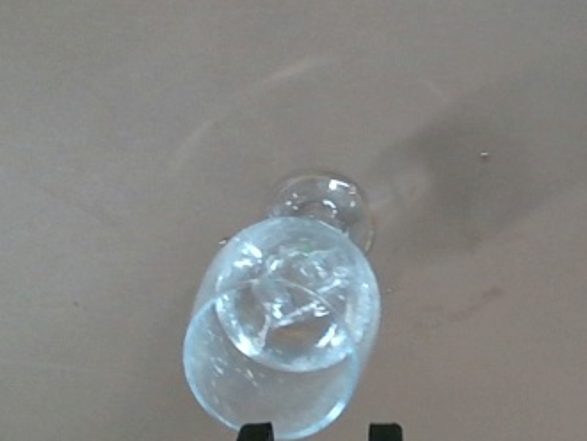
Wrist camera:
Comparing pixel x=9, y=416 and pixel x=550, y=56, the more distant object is pixel x=9, y=416.
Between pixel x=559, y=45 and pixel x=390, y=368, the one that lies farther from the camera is pixel x=390, y=368.
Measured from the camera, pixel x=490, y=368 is 45 cm away.
